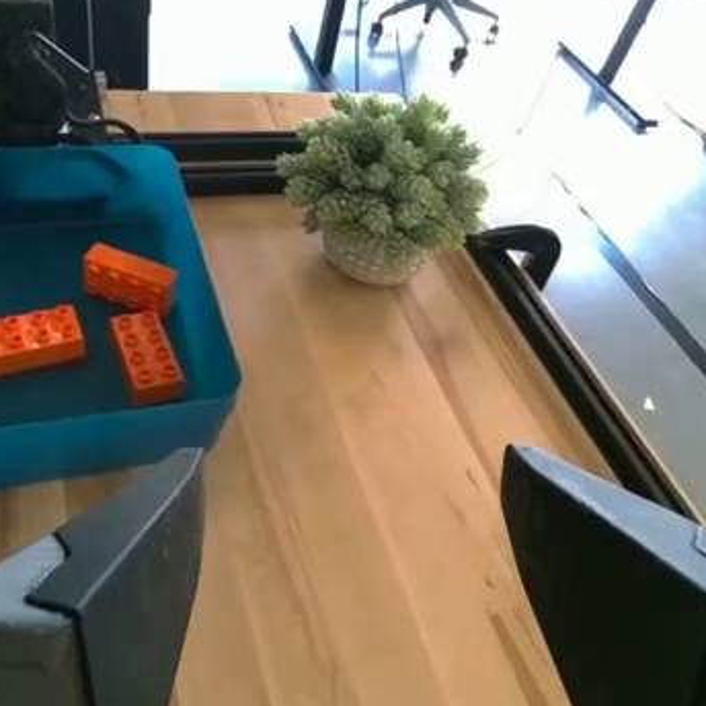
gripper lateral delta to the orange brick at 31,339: left 184 mm
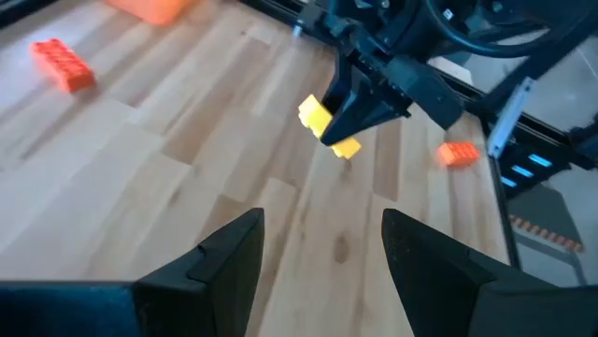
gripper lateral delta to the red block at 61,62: left 277 mm
